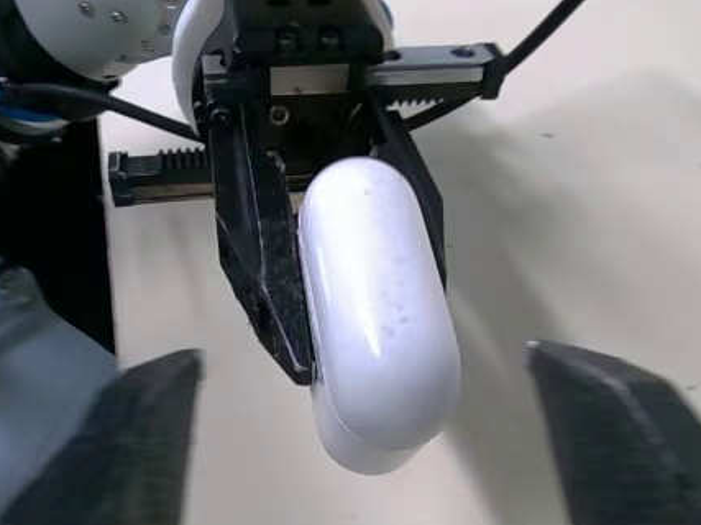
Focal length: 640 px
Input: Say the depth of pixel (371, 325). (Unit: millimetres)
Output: 94 mm
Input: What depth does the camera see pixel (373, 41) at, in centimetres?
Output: 16.1 cm
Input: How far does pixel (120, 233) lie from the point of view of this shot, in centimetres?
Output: 31.4 cm
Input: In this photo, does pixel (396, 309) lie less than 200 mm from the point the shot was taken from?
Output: Yep
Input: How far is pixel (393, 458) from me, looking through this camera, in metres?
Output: 0.098 m
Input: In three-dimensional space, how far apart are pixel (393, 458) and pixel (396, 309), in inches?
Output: 0.9 in
